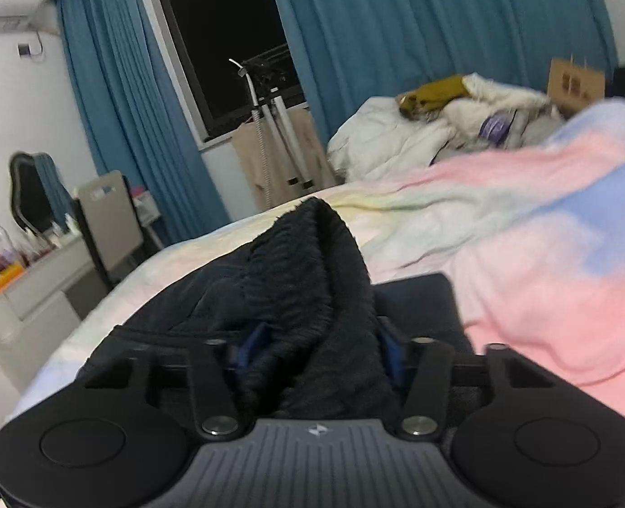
depth of the point at <529, 181> Approximately 0.412 metres.
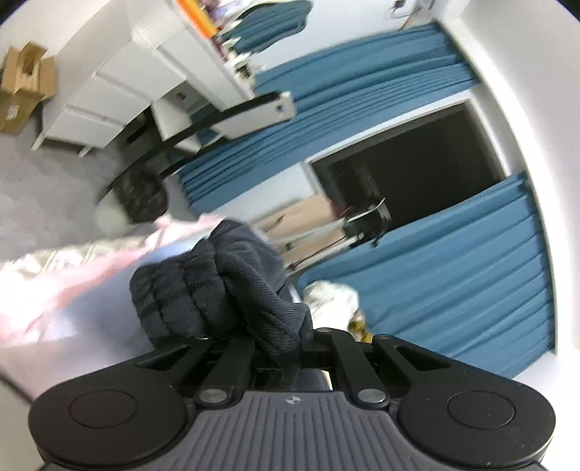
depth of the point at <300, 178> Approximately 1.944 metres.
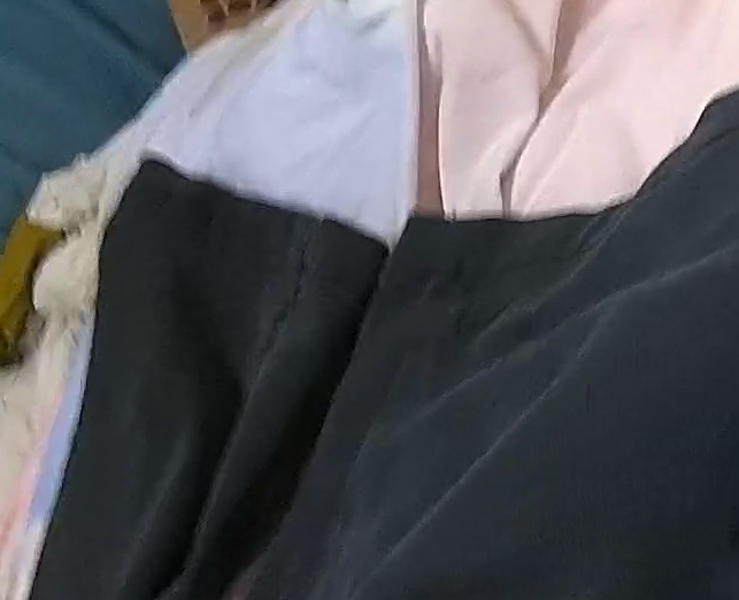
depth of the point at <141, 517> Approximately 0.391 metres.
